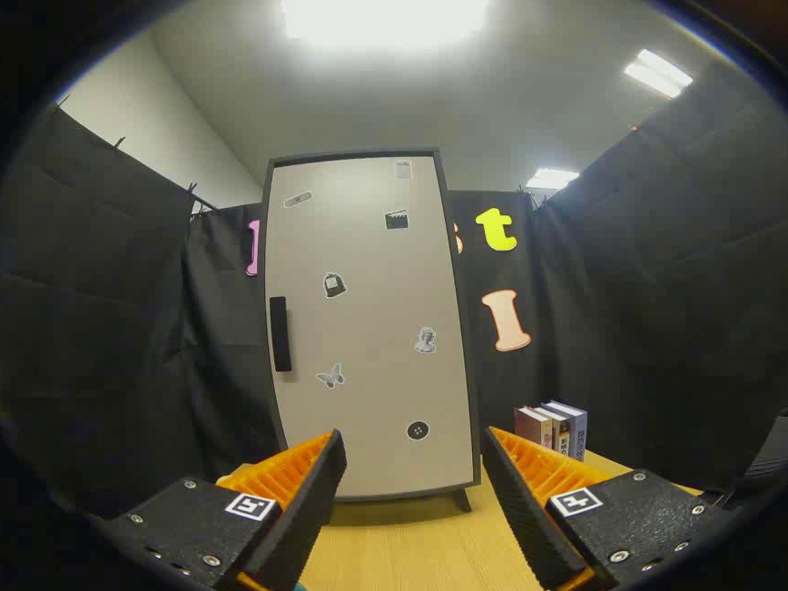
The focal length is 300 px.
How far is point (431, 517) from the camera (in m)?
0.50
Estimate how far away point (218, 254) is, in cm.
123.4
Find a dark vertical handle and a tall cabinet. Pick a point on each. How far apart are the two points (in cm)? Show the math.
Dark vertical handle: at (280, 334), depth ≈ 46.0 cm
Tall cabinet: at (364, 332), depth ≈ 49.7 cm
Offset in the image plane ≈ 14.0 cm
Depth offset = 49.7 − 46.0 = 3.7 cm
Total distance = √(offset in the image plane² + depth offset²) = √(14.0² + 3.7²) = 14.5 cm
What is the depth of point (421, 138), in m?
2.39
